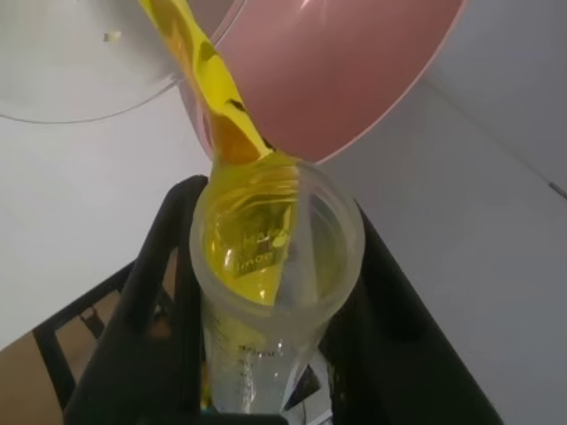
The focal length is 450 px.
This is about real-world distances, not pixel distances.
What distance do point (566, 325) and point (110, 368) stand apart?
0.427 meters

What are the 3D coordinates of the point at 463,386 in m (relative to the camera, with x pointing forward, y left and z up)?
(0.075, -0.028, -0.027)

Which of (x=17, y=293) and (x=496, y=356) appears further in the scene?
(x=496, y=356)

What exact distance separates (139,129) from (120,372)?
0.710 ft

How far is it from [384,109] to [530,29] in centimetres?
10.7

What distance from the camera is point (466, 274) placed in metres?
0.439

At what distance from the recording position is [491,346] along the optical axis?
1.439 feet

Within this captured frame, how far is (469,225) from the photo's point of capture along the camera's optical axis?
428mm

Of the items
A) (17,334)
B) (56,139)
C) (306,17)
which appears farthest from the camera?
(17,334)

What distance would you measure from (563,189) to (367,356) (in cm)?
34.4

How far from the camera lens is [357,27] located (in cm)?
26.3

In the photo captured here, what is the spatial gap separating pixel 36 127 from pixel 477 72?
0.307 metres

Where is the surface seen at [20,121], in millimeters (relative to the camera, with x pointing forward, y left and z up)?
(208, 131, 45)

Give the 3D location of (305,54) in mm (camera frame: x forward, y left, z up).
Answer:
(270, -12, 93)

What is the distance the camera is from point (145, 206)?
0.321 m

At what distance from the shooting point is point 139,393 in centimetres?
6.6

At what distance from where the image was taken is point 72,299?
1.162 feet

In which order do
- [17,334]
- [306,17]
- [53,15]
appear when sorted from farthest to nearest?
[17,334], [306,17], [53,15]

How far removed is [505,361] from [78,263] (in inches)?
15.02

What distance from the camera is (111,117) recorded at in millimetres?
242

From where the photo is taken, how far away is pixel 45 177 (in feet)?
0.798

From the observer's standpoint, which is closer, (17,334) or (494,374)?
(17,334)
